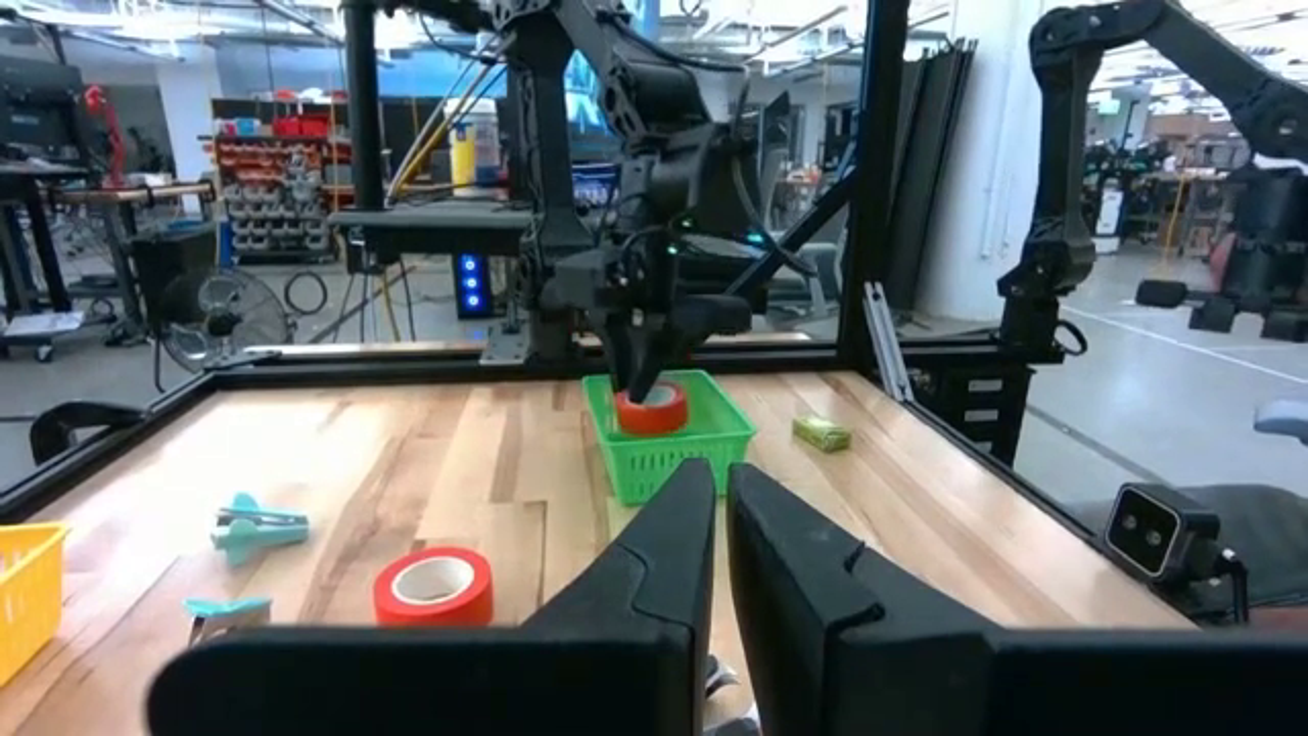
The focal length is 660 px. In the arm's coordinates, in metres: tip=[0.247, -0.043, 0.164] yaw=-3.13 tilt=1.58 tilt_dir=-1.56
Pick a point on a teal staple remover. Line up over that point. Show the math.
Teal staple remover: at (256, 528)
Going straight down, the gripper lands: below the picture
Error right in the picture ≈ -0.273 m
Error up in the picture ≈ 0.274 m
Picture right, in the arm's axes = (cos(yaw), sin(yaw)) = (cos(-3.13), sin(-3.13)) = (-1.000, -0.012)
Picture up, in the arm's axes = (-sin(yaw), cos(yaw)) = (0.012, -1.000)
Move = error right × picture right + error up × picture up = -0.273 × (-1.000, -0.012) + 0.274 × (0.012, -1.000) = (0.276, -0.271) m
Target = tip + move = (0.247, -0.043) + (0.276, -0.271) = (0.523, -0.314) m
Length of the move = √(0.276² + (-0.271)²) = 0.387 m
Already lined up (within 0.02 m)? 0.387 ≥ 0.02, so no
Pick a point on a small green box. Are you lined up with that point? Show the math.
Small green box: at (642, 458)
Going straight down, the gripper lands: below the picture
Error right in the picture ≈ -0.022 m
Error up in the picture ≈ 0.342 m
Picture right, in the arm's axes = (cos(yaw), sin(yaw)) = (cos(-3.13), sin(-3.13)) = (-1.000, -0.012)
Picture up, in the arm's axes = (-sin(yaw), cos(yaw)) = (0.012, -1.000)
Move = error right × picture right + error up × picture up = -0.022 × (-1.000, -0.012) + 0.342 × (0.012, -1.000) = (0.026, -0.342) m
Target = tip + move = (0.247, -0.043) + (0.026, -0.342) = (0.273, -0.385) m
Length of the move = √(0.026² + (-0.342)²) = 0.343 m
Lined up (within 0.02 m)? 0.343 ≥ 0.02, so no
